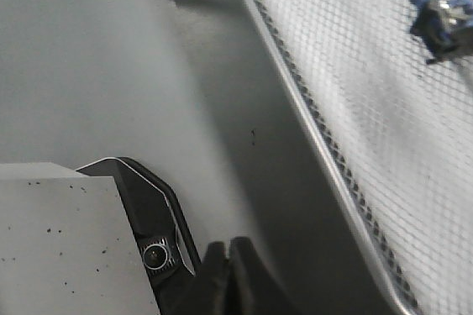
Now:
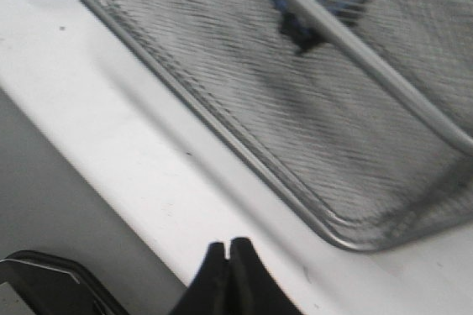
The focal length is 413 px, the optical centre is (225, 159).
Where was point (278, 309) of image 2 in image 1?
on the gripper
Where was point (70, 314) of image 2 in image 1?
[153, 229]
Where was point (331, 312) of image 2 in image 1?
out of view
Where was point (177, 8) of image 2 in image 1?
out of view
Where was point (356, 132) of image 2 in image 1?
out of view
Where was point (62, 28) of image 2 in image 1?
out of view
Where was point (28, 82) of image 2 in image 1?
out of view
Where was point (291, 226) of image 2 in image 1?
out of view
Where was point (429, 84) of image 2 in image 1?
out of view
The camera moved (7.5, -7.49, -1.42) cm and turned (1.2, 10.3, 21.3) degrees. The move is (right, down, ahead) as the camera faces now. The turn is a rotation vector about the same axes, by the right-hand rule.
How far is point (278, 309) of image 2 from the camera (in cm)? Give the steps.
Match in image 1: it moves with the camera, so can't triangulate
Depth by eye ≈ 7.6 cm
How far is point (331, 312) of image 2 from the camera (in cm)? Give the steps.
Match in image 1: out of view, so can't triangulate
Depth by eye ≈ 26.7 cm
